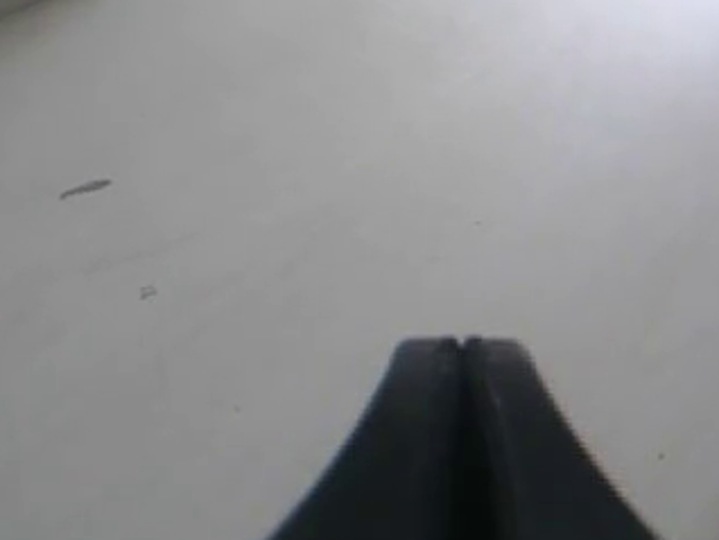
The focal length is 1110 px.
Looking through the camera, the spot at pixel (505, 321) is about 357 mm away.
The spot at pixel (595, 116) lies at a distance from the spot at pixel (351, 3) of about 103 mm.
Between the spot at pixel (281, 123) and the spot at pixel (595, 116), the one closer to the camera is the spot at pixel (281, 123).
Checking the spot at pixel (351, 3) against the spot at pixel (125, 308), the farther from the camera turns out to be the spot at pixel (351, 3).
